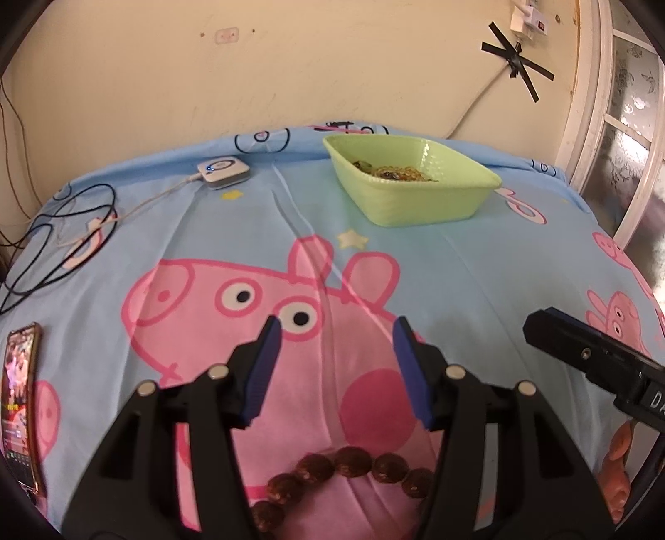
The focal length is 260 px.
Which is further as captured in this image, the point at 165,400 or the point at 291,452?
the point at 291,452

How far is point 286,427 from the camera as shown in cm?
10.8

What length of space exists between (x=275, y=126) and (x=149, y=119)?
217mm

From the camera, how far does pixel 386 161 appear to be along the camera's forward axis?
335 mm

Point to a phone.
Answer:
(18, 407)

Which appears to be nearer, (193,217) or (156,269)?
(156,269)

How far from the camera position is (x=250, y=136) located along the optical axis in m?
0.321

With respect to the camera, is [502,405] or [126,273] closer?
[502,405]

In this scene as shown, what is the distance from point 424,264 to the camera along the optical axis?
0.201 metres

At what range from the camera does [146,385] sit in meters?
0.061

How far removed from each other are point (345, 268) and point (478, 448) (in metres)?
0.157

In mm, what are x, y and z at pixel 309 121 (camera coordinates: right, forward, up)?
(-40, 354, 220)

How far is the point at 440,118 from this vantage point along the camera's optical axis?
374 mm

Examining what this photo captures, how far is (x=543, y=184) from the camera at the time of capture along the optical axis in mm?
386

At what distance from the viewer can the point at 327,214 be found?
0.807ft

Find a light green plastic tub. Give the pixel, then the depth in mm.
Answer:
(411, 182), 189 mm

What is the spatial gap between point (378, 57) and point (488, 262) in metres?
0.333

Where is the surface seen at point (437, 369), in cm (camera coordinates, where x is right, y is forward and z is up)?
(3.5, 7.8, -3.6)

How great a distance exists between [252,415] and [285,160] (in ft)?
1.124
